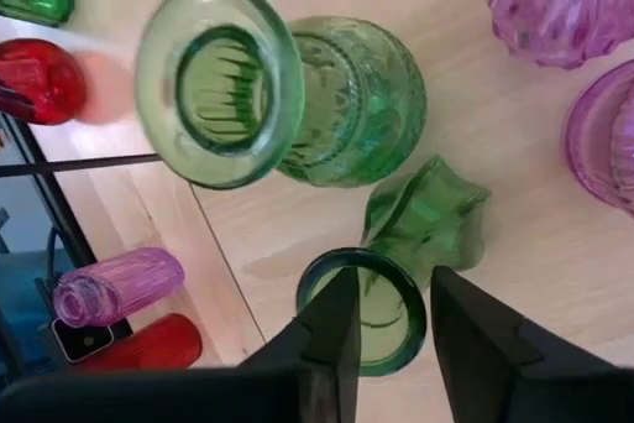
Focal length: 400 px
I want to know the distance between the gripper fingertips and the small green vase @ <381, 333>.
Distance is 1.3 cm.
